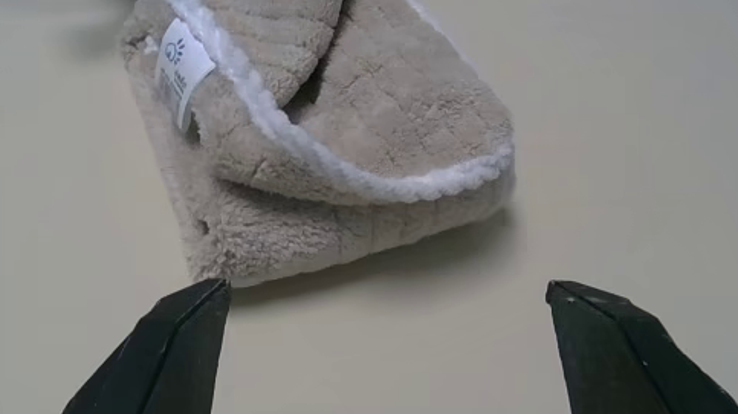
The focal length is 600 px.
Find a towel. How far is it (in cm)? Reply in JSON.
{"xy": [333, 113], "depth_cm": 23.5}
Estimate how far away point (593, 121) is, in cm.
30.6
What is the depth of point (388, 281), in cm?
22.5
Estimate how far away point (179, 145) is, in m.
0.24
